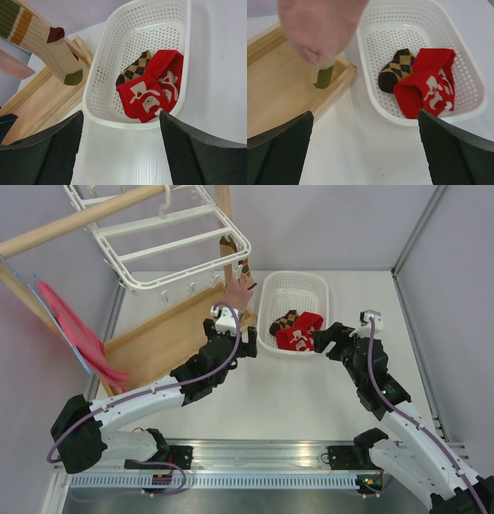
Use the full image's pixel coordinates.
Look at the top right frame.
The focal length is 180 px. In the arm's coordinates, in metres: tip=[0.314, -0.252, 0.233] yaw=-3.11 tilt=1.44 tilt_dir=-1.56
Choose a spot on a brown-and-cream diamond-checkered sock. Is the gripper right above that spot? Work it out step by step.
Brown-and-cream diamond-checkered sock: pixel (397, 69)
Spot straight below the gripper: (354, 163)
Offset right in the picture ≈ 0.094 m
Offset up in the picture ≈ 0.201 m
Picture right, in the arm's axes = (cos(yaw), sin(yaw)) = (cos(-3.11), sin(-3.11)) = (-1.000, -0.032)
Picture up, in the arm's axes = (-sin(yaw), cos(yaw)) = (0.032, -1.000)
Move = offset right × picture right + offset up × picture up = 0.094 × (-1.000, -0.032) + 0.201 × (0.032, -1.000) = (-0.088, -0.204) m
Target = tip + move = (0.314, -0.252) + (-0.088, -0.204) = (0.226, -0.456) m
Length of the move = √((-0.088)² + (-0.204)²) = 0.222 m
Lined up (within 0.02 m)? 0.222 ≥ 0.02, so no
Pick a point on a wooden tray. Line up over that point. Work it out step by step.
Wooden tray: pixel (261, 87)
Spot straight below the gripper: (354, 163)
Offset right in the picture ≈ -0.214 m
Offset up in the picture ≈ 0.156 m
Picture right, in the arm's axes = (cos(yaw), sin(yaw)) = (cos(-3.11), sin(-3.11)) = (-1.000, -0.032)
Picture up, in the arm's axes = (-sin(yaw), cos(yaw)) = (0.032, -1.000)
Move = offset right × picture right + offset up × picture up = -0.214 × (-1.000, -0.032) + 0.156 × (0.032, -1.000) = (0.219, -0.149) m
Target = tip + move = (0.314, -0.252) + (0.219, -0.149) = (0.533, -0.401) m
Length of the move = √(0.219² + (-0.149)²) = 0.265 m
Lined up to begin with (within 0.02 m)? 0.265 ≥ 0.02, so no
